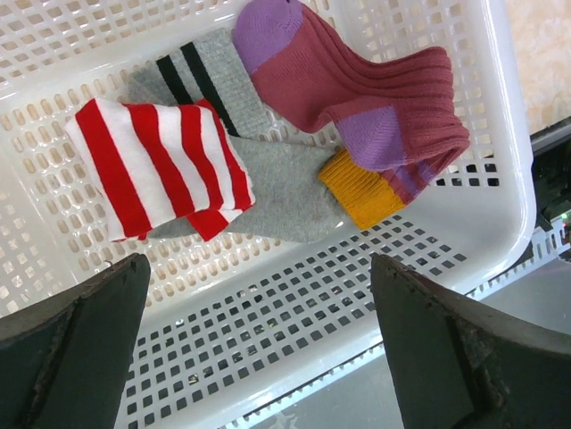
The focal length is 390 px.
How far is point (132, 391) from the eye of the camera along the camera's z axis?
251 millimetres

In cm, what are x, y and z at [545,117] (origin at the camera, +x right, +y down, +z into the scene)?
(25.3, -9.5, 39.2)

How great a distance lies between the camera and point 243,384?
23.1 cm

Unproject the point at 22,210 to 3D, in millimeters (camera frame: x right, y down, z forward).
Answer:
(-178, -3, 248)

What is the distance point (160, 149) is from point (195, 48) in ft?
0.30

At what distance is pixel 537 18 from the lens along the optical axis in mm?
368

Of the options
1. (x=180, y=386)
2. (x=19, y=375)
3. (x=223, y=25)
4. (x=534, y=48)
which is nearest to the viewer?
(x=19, y=375)

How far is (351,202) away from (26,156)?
0.787 ft

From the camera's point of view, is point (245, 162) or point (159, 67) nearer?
point (159, 67)

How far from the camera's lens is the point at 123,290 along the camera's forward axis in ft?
0.39

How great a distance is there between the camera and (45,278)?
251mm

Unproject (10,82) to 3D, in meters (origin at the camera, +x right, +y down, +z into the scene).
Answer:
(-0.175, -0.084, 0.231)

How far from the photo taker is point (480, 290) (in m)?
0.40

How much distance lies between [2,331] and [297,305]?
0.22 meters

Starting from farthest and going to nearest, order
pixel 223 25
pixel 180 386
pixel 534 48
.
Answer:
pixel 534 48 > pixel 223 25 > pixel 180 386

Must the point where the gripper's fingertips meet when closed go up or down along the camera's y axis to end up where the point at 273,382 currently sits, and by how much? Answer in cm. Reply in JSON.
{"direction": "down", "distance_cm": 8.1}

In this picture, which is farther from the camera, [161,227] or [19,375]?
[161,227]

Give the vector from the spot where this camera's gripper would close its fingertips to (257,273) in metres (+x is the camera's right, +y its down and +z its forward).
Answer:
(-0.013, 0.029, 0.167)

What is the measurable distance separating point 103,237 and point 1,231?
66 millimetres

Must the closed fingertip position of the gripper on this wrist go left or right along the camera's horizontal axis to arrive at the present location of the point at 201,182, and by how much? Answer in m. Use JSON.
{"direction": "left", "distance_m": 0.041}

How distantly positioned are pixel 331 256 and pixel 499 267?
0.12 metres

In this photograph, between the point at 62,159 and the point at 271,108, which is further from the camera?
the point at 271,108

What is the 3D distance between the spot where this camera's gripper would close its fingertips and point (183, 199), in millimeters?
85

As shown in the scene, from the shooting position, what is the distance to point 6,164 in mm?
245

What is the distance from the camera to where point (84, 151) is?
204 millimetres

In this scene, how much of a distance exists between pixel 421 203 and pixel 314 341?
15.2 centimetres

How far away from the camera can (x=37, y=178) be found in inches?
10.05
